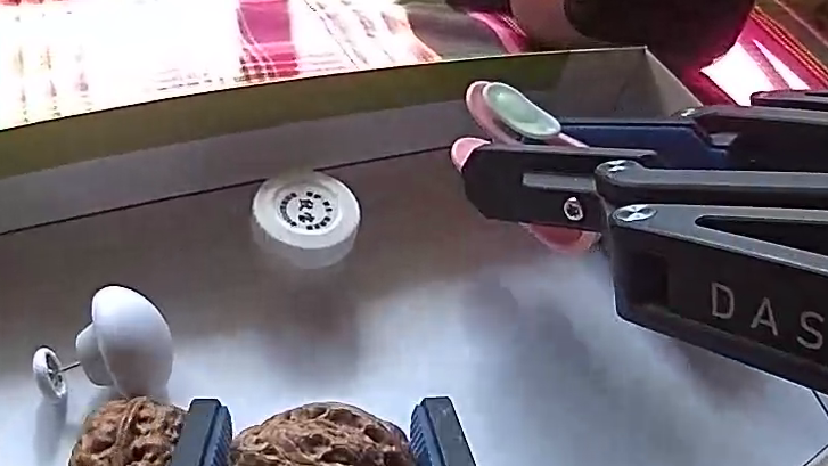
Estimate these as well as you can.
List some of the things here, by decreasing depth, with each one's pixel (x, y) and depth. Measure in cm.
1. white round cap: [310, 219]; 17.0 cm
2. white round cap: [48, 373]; 14.2 cm
3. white earbud: [125, 345]; 13.7 cm

